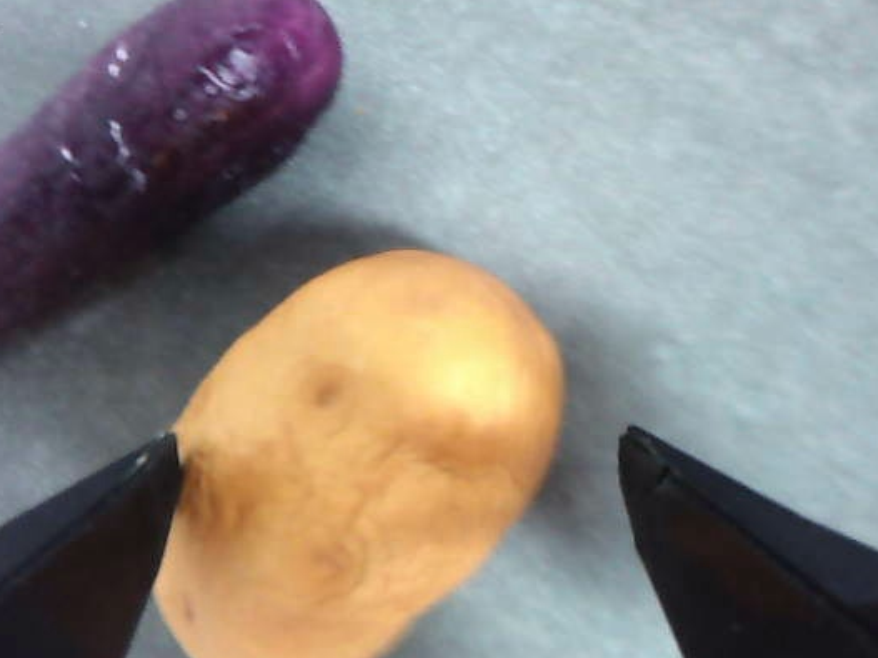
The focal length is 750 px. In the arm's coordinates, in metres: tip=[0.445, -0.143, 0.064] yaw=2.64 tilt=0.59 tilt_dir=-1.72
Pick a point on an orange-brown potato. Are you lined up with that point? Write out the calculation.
Orange-brown potato: at (374, 450)
Going straight down, the gripper lands at: (402, 455)
Gap right in the picture ≈ -0.004 m
Gap up in the picture ≈ 0.001 m
Picture right, in the arm's axes = (cos(yaw), sin(yaw)) = (cos(2.64), sin(2.64)) = (-0.877, 0.481)
Picture up, in the arm's axes = (-sin(yaw), cos(yaw)) = (-0.481, -0.877)
Move = gap right · picture right + gap up · picture up = -0.004 · (-0.877, 0.481) + 0.001 · (-0.481, -0.877) = (0.003, -0.003) m
Target = tip + move = (0.445, -0.143) + (0.003, -0.003) = (0.448, -0.146) m
Length of the move = √(0.003² + (-0.003)²) = 0.004 m
Lined up (within 0.02 m)? 0.004 < 0.02, so yes
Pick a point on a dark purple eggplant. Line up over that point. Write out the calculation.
Dark purple eggplant: at (90, 170)
Going straight down, the gripper lands at: (402, 455)
Gap right in the picture ≈ -0.072 m
Gap up in the picture ≈ 0.063 m
Picture right, in the arm's axes = (cos(yaw), sin(yaw)) = (cos(2.64), sin(2.64)) = (-0.877, 0.481)
Picture up, in the arm's axes = (-sin(yaw), cos(yaw)) = (-0.481, -0.877)
Move = gap right · picture right + gap up · picture up = -0.072 · (-0.877, 0.481) + 0.063 · (-0.481, -0.877) = (0.033, -0.090) m
Target = tip + move = (0.445, -0.143) + (0.033, -0.090) = (0.478, -0.233) m
Length of the move = √(0.033² + (-0.090)²) = 0.096 m
Already lined up (within 0.02 m)? 0.096 ≥ 0.02, so no
